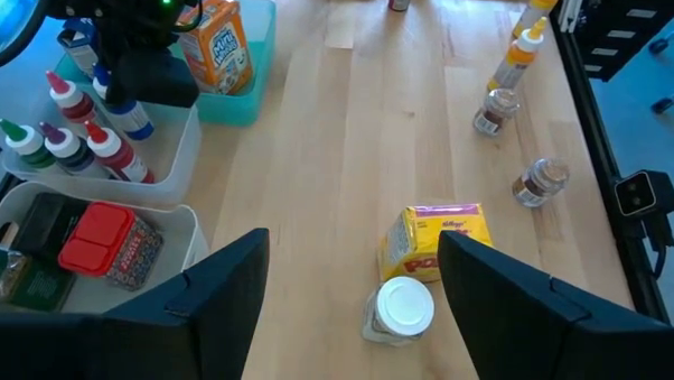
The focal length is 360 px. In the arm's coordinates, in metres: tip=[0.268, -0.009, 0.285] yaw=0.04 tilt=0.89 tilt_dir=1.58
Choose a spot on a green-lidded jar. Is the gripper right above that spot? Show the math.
Green-lidded jar: pixel (0, 275)
Where the gripper would land: (319, 352)
Offset right in the image ≈ -0.267 m
Offset up in the image ≈ 0.048 m
Image right, in the arm's axes = (cos(yaw), sin(yaw)) = (cos(0.04), sin(0.04)) = (0.999, 0.040)
Image up, in the arm's axes = (-sin(yaw), cos(yaw)) = (-0.040, 0.999)
Move = offset right · image right + offset up · image up = -0.267 · (0.999, 0.040) + 0.048 · (-0.040, 0.999) = (-0.269, 0.037) m
Goal = tip + move = (0.268, -0.009) + (-0.269, 0.037) = (-0.001, 0.028) m
Length of the move = √((-0.269)² + 0.037²) = 0.272 m
Lined up (within 0.02 m)? 0.272 ≥ 0.02, so no
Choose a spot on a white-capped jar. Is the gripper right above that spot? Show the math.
White-capped jar: pixel (401, 305)
Where the gripper would land: (319, 352)
Offset right in the image ≈ 0.061 m
Offset up in the image ≈ 0.023 m
Image right, in the arm's axes = (cos(yaw), sin(yaw)) = (cos(0.04), sin(0.04)) = (0.999, 0.040)
Image up, in the arm's axes = (-sin(yaw), cos(yaw)) = (-0.040, 0.999)
Move = offset right · image right + offset up · image up = 0.061 · (0.999, 0.040) + 0.023 · (-0.040, 0.999) = (0.060, 0.025) m
Goal = tip + move = (0.268, -0.009) + (0.060, 0.025) = (0.328, 0.016) m
Length of the move = √(0.060² + 0.025²) = 0.065 m
Lined up (within 0.02 m)? 0.065 ≥ 0.02, so no
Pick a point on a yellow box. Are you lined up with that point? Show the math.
Yellow box: pixel (409, 244)
Where the gripper would land: (319, 352)
Offset right in the image ≈ 0.070 m
Offset up in the image ≈ 0.067 m
Image right, in the arm's axes = (cos(yaw), sin(yaw)) = (cos(0.04), sin(0.04)) = (0.999, 0.040)
Image up, in the arm's axes = (-sin(yaw), cos(yaw)) = (-0.040, 0.999)
Move = offset right · image right + offset up · image up = 0.070 · (0.999, 0.040) + 0.067 · (-0.040, 0.999) = (0.067, 0.070) m
Goal = tip + move = (0.268, -0.009) + (0.067, 0.070) = (0.335, 0.061) m
Length of the move = √(0.067² + 0.070²) = 0.097 m
Lined up (within 0.02 m)? 0.097 ≥ 0.02, so no
